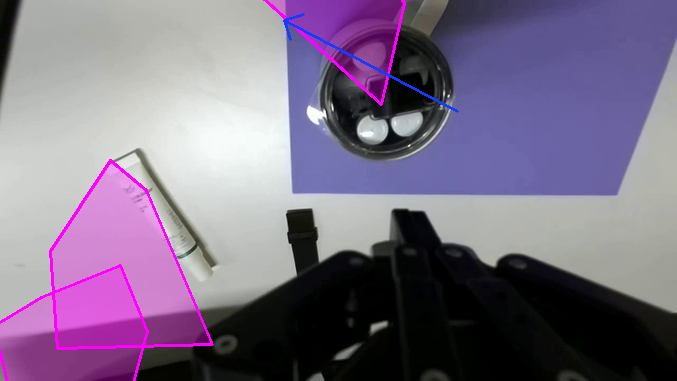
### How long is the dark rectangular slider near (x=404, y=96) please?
36 millimetres

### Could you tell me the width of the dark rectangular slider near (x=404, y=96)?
24 millimetres

